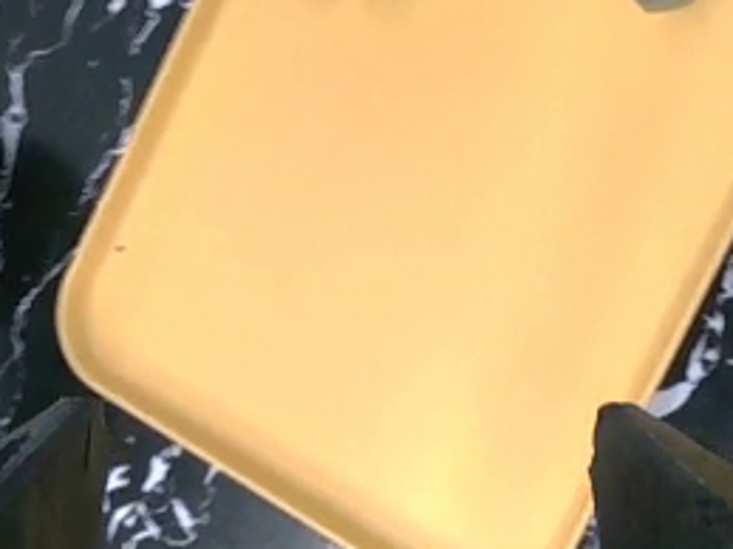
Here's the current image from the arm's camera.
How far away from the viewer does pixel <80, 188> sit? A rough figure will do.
45 cm
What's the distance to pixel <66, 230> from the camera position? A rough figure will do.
45 cm
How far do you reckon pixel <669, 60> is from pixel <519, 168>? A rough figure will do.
6 cm
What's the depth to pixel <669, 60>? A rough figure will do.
37 cm
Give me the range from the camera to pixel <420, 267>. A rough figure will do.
39 cm
